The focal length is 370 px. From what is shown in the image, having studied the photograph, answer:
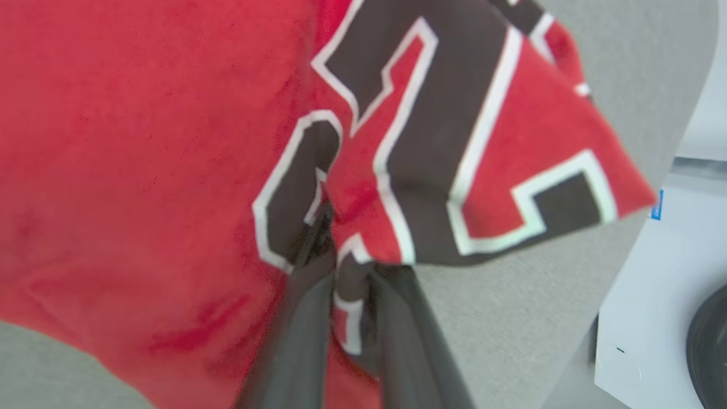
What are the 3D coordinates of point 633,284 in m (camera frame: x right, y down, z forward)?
(0.549, 0.163, 0.762)

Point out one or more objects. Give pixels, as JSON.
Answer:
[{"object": "garment", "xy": [94, 111]}]

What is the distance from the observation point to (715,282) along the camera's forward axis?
64.7 centimetres

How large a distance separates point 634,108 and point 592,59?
0.185ft

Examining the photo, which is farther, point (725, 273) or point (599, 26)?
point (725, 273)

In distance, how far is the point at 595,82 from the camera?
0.197 meters

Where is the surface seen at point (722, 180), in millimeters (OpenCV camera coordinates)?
(663, -45, 678)

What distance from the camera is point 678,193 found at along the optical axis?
0.708 m

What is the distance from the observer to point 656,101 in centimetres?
23.4

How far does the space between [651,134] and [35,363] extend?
33.7 cm

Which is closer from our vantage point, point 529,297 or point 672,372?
point 529,297

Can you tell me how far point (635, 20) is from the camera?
0.678ft

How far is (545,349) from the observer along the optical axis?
0.240 metres

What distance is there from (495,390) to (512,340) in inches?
1.31

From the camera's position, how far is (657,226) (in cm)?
74.0

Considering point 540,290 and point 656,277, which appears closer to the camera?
point 540,290

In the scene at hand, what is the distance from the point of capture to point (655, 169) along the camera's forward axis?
247 mm
